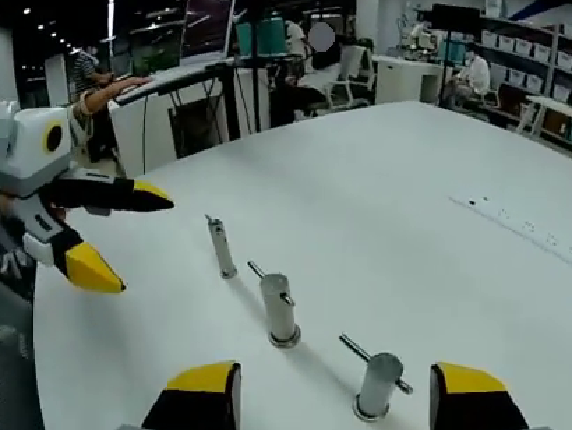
Q1. Looking at this photo, what's the depth of pixel (267, 187)? No need to be exact. Answer in a sentence.
A1. Pixel (267, 187) appears at a camera distance of 44 centimeters.

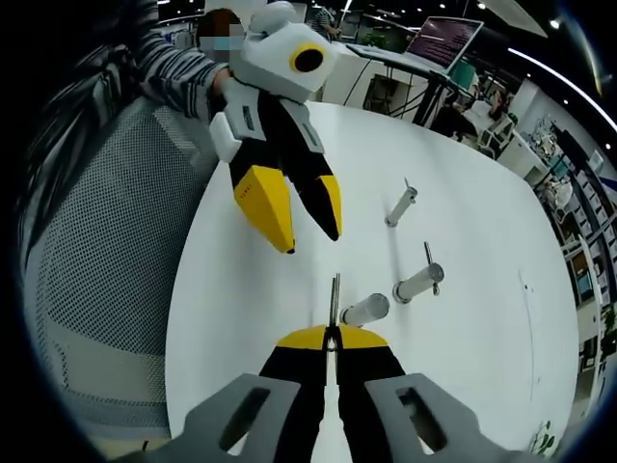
Q2. Looking at this photo, what's the depth of pixel (213, 310)? No need to be exact. Answer in a sentence.
A2. Pixel (213, 310) appears at a camera distance of 17 centimeters.

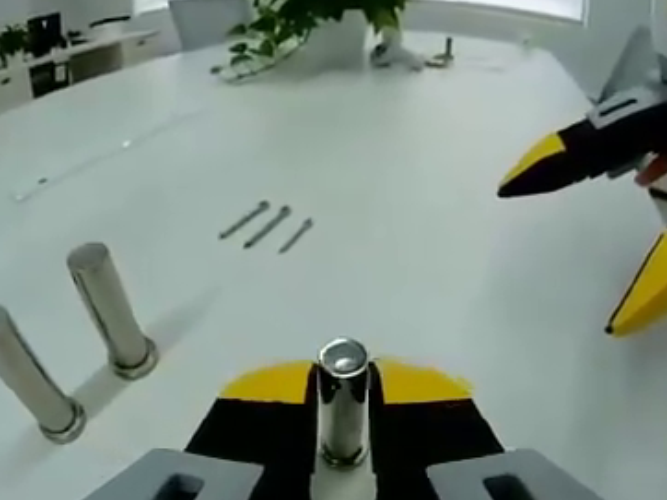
Q3. Looking at this photo, what's the depth of pixel (380, 203)? No need to be exact. Answer in a sentence.
A3. Pixel (380, 203) appears at a camera distance of 30 centimeters.

